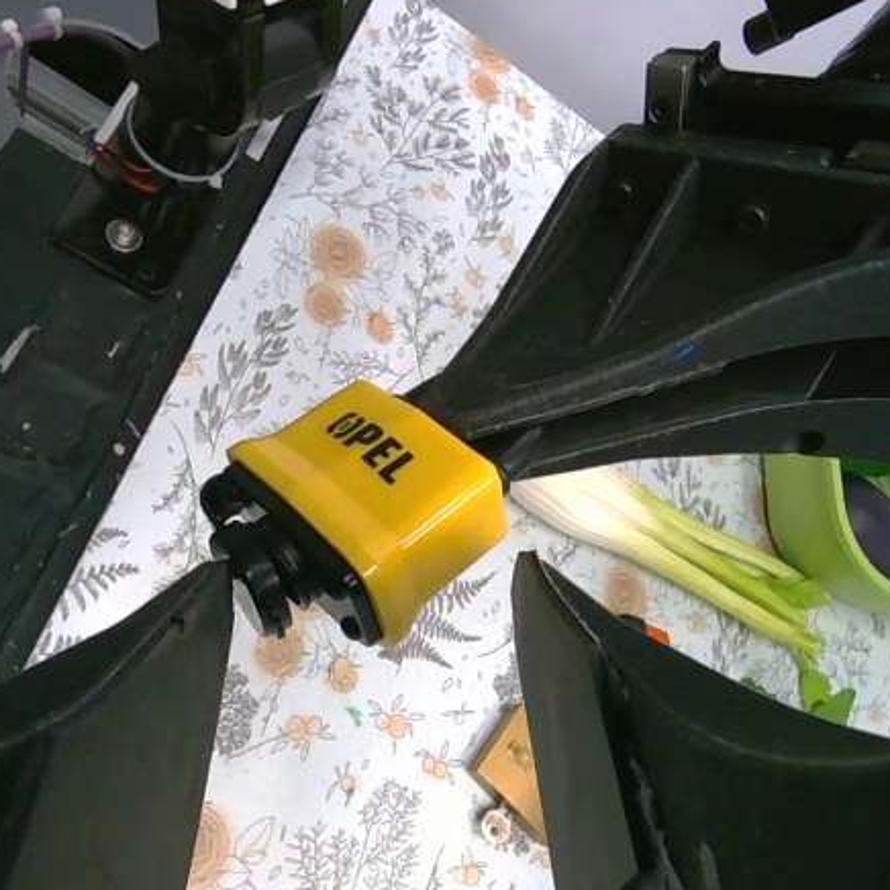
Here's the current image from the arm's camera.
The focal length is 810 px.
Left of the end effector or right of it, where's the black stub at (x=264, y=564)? left
